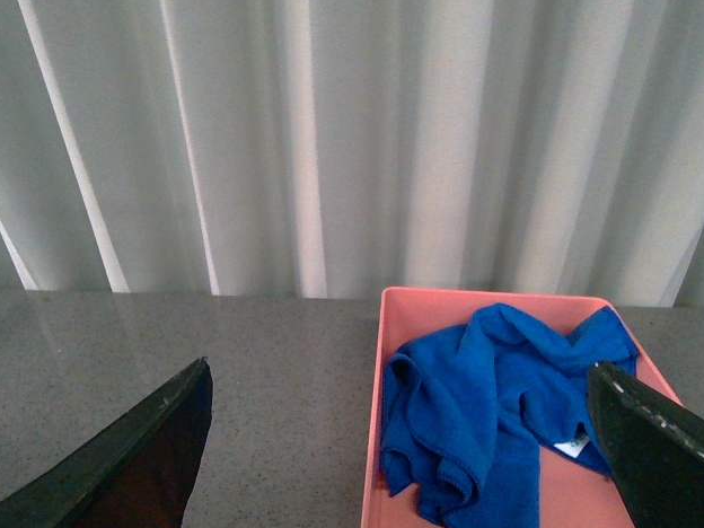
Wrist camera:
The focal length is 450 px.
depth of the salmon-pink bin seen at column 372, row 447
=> Somewhere near 0.319 meters.
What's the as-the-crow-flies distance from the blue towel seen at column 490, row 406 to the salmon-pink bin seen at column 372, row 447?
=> Best guess: 0.146 meters.
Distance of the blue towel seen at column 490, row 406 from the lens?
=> About 0.411 meters from the camera.
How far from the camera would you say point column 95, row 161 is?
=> 0.604 meters from the camera.
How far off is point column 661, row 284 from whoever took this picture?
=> Approximately 0.643 meters.
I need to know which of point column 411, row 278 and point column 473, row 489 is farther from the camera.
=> Point column 411, row 278 is further away.
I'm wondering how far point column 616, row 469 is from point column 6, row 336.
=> It's about 0.747 meters.
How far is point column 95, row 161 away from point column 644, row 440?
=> Straight line: 0.680 meters.
